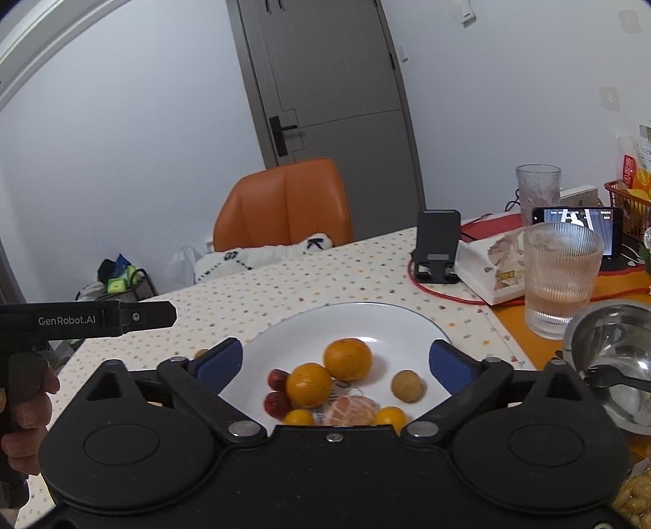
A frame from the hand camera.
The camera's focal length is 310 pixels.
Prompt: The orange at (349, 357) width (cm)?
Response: 4 cm

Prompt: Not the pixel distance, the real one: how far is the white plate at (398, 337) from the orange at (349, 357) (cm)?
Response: 6 cm

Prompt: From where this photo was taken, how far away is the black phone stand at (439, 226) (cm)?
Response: 42 cm

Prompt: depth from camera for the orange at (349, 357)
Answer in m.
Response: 0.25 m

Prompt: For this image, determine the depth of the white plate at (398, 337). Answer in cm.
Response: 28 cm

